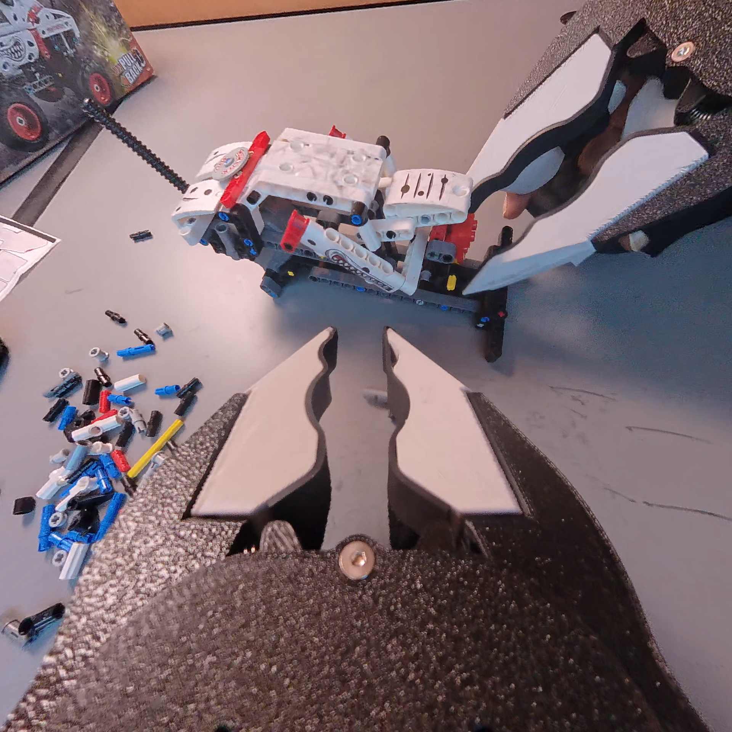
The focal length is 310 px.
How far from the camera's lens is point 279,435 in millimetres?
81

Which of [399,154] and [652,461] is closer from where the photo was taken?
[652,461]

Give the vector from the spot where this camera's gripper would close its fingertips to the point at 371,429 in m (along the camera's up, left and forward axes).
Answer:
(-0.052, -0.003, 0.027)

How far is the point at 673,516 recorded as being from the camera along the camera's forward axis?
14.7 centimetres

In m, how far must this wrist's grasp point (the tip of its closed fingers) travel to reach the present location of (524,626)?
0.122

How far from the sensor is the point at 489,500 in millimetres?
66

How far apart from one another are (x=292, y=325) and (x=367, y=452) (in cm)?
10.2

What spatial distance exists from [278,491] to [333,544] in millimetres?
111

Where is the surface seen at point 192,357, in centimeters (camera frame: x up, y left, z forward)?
(0.6, 12.0, 21.2)

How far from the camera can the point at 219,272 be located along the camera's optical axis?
24.1cm

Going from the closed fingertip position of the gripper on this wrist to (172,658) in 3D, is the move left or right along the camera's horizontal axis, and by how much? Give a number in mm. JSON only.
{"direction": "left", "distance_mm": 26}

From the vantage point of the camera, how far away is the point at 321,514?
0.160 m

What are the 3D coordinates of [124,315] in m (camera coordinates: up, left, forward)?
(0.038, 0.183, 0.233)

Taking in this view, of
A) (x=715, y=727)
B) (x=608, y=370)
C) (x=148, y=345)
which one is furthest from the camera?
(x=148, y=345)

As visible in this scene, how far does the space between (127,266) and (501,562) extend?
0.320 metres

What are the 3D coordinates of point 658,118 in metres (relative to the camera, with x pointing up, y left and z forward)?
(0.107, -0.127, 0.133)

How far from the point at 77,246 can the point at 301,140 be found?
0.813ft

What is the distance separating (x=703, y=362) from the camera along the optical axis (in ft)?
0.573

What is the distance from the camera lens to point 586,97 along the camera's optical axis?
131 millimetres

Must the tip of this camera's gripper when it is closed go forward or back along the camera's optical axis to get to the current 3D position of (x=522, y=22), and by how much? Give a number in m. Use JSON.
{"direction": "forward", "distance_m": 0.191}

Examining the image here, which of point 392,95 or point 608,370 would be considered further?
point 392,95

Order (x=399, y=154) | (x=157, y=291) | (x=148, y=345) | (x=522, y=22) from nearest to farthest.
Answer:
(x=148, y=345) → (x=157, y=291) → (x=399, y=154) → (x=522, y=22)

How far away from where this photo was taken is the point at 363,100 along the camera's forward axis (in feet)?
1.039

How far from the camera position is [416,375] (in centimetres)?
10.5

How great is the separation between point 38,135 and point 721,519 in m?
0.624

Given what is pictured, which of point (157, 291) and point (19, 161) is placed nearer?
point (157, 291)

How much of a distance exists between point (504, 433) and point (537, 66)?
17.5 cm
